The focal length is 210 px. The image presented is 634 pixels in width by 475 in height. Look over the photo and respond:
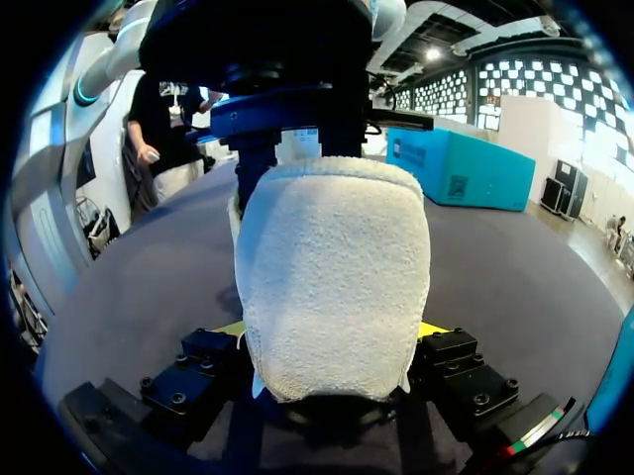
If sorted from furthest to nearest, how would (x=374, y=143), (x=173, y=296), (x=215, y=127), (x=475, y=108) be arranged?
1. (x=475, y=108)
2. (x=374, y=143)
3. (x=173, y=296)
4. (x=215, y=127)

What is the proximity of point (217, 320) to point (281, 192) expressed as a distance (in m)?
0.138

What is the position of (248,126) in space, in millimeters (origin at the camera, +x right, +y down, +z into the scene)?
(-41, -58, 86)

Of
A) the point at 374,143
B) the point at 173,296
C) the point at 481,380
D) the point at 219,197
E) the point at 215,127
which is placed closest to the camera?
the point at 481,380

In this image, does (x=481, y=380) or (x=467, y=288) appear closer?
(x=481, y=380)

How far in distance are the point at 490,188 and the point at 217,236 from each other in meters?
0.502

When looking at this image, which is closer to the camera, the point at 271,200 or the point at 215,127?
the point at 271,200

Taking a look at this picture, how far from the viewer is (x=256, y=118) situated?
0.084 metres

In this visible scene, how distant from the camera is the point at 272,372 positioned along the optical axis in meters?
0.054

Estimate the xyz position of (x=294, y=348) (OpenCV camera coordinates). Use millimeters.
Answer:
(-10, 30, 53)

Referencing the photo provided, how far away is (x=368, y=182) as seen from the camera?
0.056 meters

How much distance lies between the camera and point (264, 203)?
0.059 m

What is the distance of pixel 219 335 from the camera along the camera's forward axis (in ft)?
0.237

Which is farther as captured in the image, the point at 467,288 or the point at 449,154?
the point at 449,154

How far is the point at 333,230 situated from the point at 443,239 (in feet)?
0.797

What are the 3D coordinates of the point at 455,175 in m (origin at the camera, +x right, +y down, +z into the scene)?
(0.226, -0.123, 0.316)

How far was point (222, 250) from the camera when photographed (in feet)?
0.739

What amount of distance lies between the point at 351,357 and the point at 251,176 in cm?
10.4

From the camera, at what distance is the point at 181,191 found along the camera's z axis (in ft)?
1.557

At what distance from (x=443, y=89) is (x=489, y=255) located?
7.422 metres

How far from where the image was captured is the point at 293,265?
5.5cm

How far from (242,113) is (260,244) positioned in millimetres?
74

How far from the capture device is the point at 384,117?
90mm
